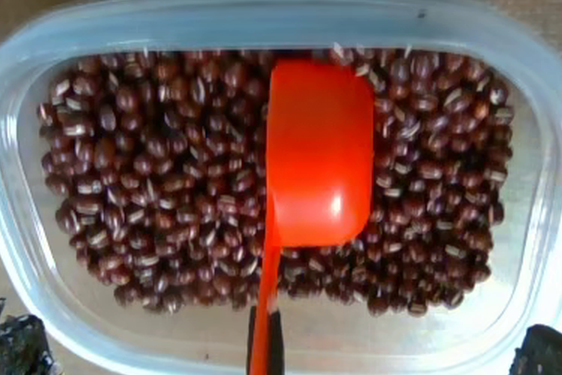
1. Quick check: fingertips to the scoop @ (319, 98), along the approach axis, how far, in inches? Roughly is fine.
2in
